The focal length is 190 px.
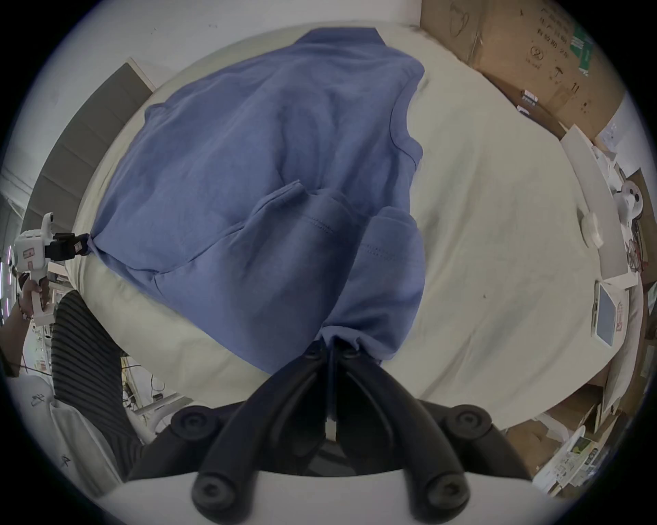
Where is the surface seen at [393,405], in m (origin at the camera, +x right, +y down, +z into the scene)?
(0.023, 0.050, 0.053)

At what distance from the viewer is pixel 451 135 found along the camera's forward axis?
0.455 feet

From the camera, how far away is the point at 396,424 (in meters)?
0.045

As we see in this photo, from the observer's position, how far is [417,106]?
0.489 feet

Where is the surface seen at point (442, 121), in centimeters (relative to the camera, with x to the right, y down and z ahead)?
(11.8, -14.6, 14.2)

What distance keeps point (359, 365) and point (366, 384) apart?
12mm

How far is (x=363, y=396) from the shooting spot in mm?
64

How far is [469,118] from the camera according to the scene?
0.459 ft

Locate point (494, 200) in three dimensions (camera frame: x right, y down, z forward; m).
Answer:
(0.151, -0.056, 0.127)

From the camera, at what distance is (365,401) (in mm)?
63

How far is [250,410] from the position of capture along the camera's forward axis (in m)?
0.049

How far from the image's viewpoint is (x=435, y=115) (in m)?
0.145

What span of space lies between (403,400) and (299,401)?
0.039 m

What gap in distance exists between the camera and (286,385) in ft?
0.215
